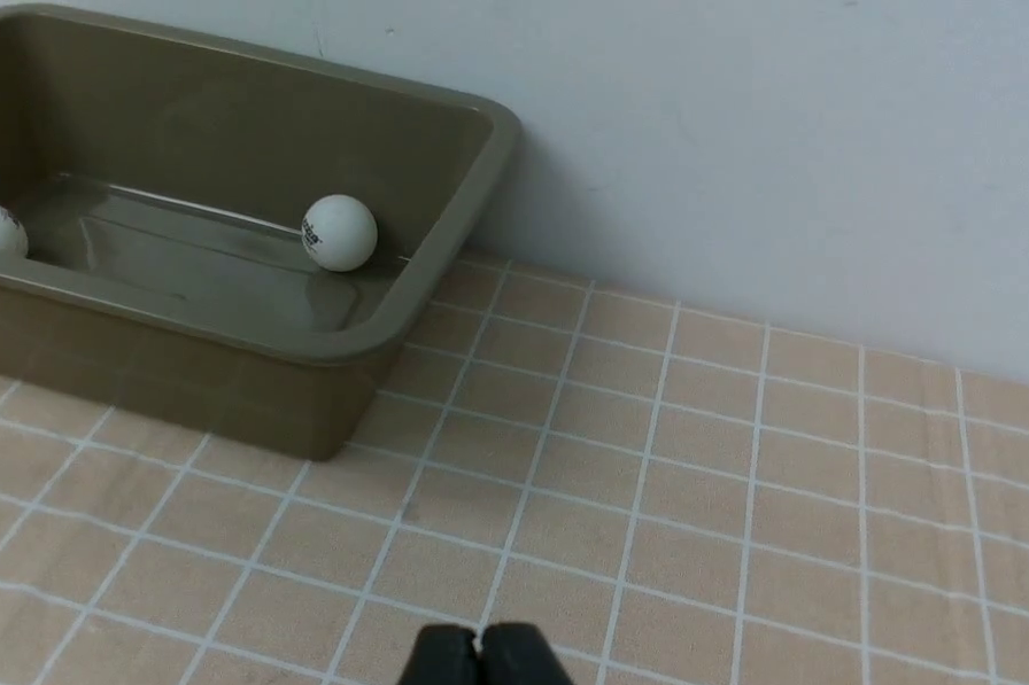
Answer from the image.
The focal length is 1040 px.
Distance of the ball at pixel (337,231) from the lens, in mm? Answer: 549 mm
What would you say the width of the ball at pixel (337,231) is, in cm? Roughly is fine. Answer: 4 cm
